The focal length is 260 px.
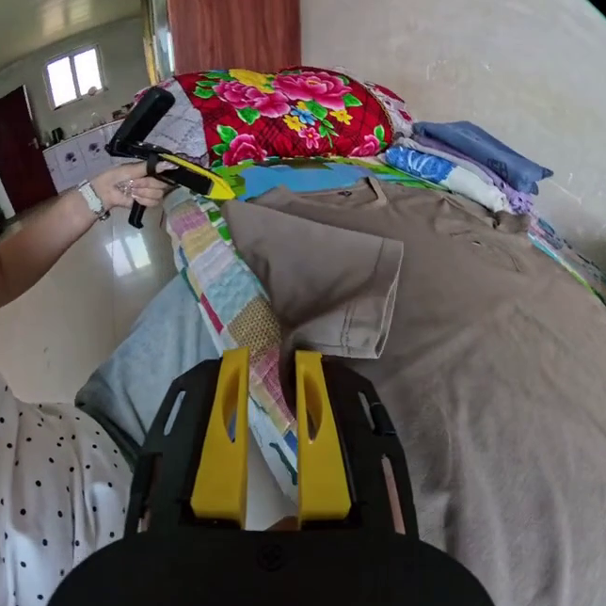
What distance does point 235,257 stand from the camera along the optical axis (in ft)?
1.27

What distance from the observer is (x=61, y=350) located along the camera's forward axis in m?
0.97

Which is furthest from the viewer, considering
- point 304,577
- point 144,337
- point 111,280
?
point 111,280

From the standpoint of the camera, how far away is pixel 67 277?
138.0cm

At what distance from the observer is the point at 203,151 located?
0.64m

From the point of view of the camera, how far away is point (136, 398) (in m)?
0.36

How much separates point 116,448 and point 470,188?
1.01m

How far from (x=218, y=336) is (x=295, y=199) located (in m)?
0.30

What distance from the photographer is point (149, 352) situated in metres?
0.41

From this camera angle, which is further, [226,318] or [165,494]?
[226,318]

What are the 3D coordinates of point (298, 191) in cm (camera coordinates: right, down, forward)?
(-0.5, -24.1, 55.3)

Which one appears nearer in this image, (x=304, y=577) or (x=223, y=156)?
(x=304, y=577)

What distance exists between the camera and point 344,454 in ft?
0.22

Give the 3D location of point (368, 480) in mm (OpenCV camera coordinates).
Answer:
(19, 46, 59)

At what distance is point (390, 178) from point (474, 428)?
748 millimetres

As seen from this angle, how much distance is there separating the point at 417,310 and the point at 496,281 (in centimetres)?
19.9

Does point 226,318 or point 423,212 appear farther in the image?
point 423,212

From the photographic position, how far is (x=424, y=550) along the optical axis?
38 millimetres

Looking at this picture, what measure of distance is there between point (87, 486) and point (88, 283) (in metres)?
1.66

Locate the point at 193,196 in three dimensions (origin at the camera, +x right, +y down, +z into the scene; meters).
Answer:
(-0.242, -0.253, 0.555)

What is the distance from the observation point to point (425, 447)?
171 millimetres

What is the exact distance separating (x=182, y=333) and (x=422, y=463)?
424mm

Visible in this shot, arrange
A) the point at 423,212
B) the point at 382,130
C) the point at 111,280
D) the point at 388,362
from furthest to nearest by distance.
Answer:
1. the point at 111,280
2. the point at 382,130
3. the point at 423,212
4. the point at 388,362
